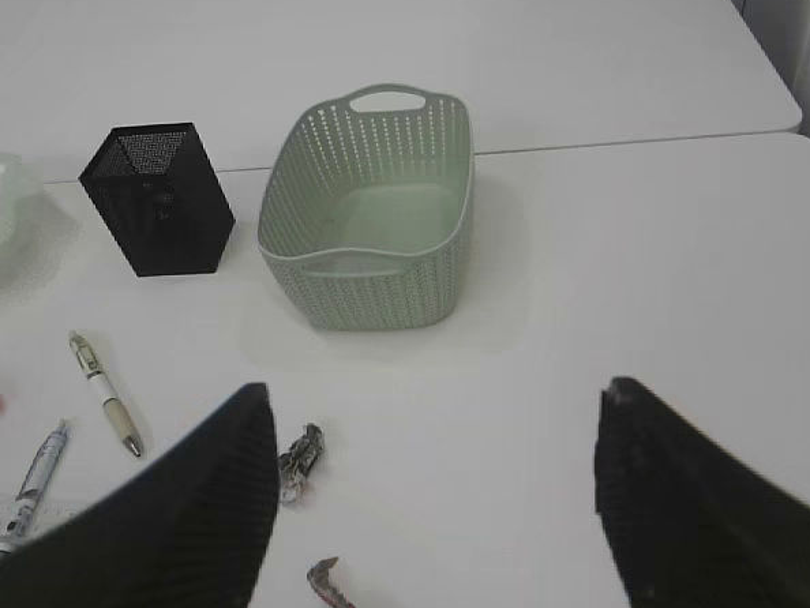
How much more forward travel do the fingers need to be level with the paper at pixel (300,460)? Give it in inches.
9.4

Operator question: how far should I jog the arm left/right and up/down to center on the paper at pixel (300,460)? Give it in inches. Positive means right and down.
(-3.2, 8.7)

